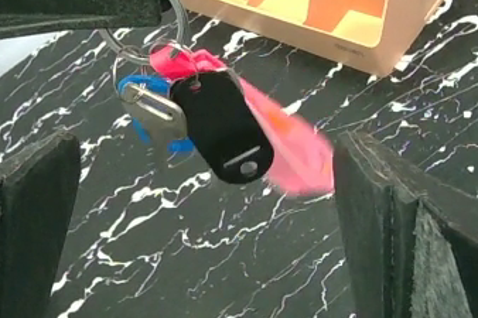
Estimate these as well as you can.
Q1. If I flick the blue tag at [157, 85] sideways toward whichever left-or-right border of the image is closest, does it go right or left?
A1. Left.

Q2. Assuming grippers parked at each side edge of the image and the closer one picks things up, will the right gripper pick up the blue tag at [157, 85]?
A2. No.

